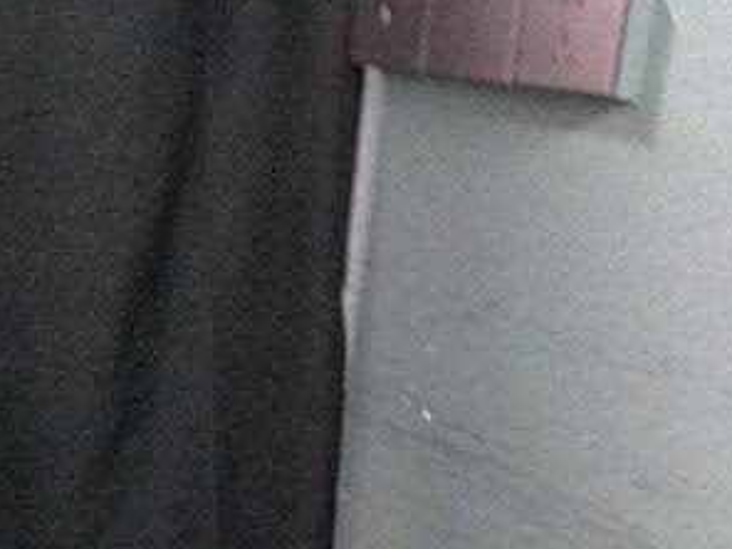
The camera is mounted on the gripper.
Distance from camera to point (456, 391) minus distance to point (626, 535): what is it?

~11.3 cm

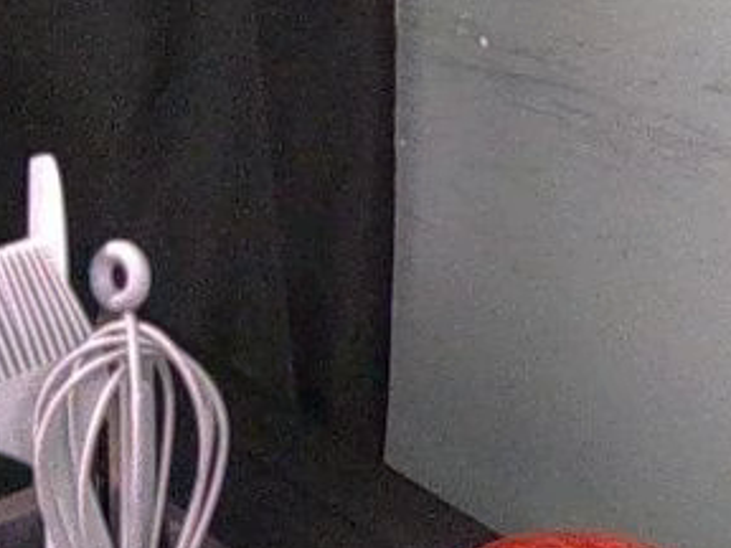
Distance from camera to point (420, 262) minus distance to point (310, 523): what is it?

~41.7 cm

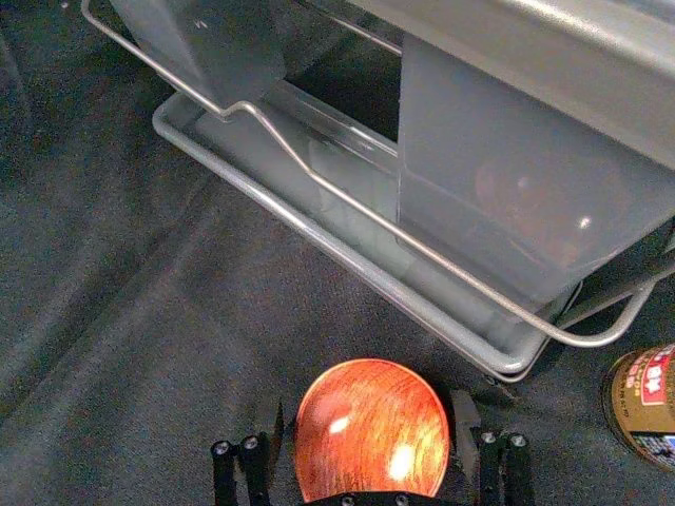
Distance from camera to point (313, 96) minus distance to point (309, 370): what is it?

~5.1 cm

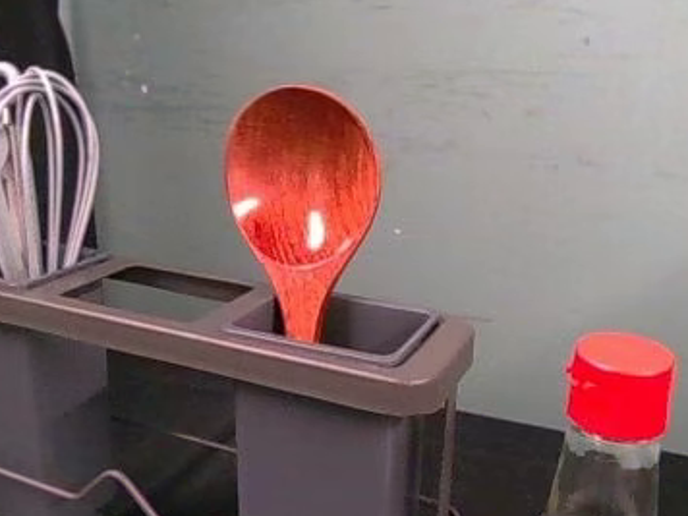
Distance from camera to point (35, 379) minus distance to the red-capped bottle located at (621, 387): what is it?

~8.6 cm

